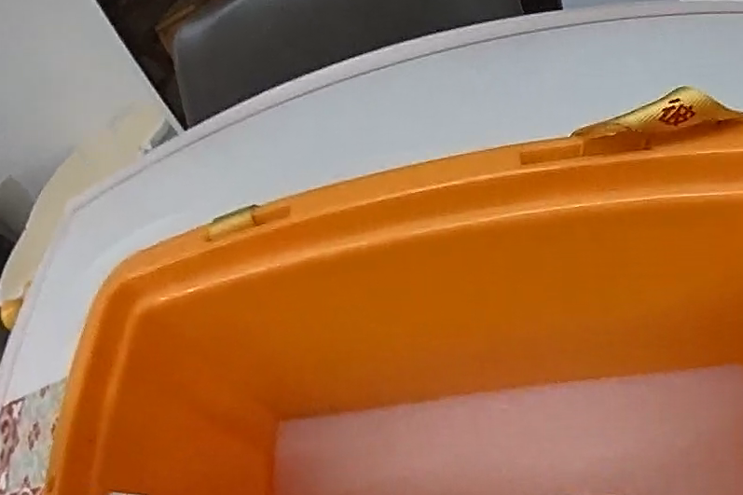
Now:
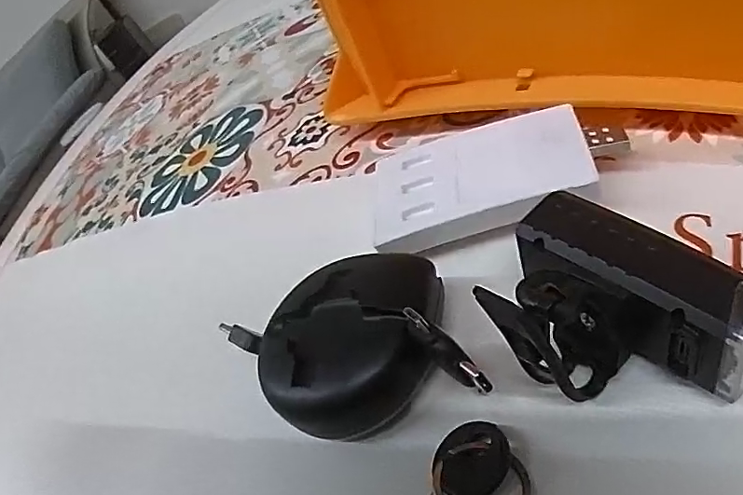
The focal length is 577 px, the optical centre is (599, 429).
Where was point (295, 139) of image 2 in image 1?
out of view
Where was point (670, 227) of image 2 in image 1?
out of view
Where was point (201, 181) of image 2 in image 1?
out of view
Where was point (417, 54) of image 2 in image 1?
out of view
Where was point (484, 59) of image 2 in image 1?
out of view
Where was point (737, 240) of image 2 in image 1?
out of view
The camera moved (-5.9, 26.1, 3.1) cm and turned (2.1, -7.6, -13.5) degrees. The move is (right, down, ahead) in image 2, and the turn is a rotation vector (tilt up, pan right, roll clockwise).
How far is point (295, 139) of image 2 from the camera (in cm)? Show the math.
Match in image 1: out of view, so can't triangulate
Depth by eye ~ 23.5 cm
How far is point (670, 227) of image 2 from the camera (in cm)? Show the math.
Match in image 1: out of view, so can't triangulate
Depth by eye ~ 17.7 cm
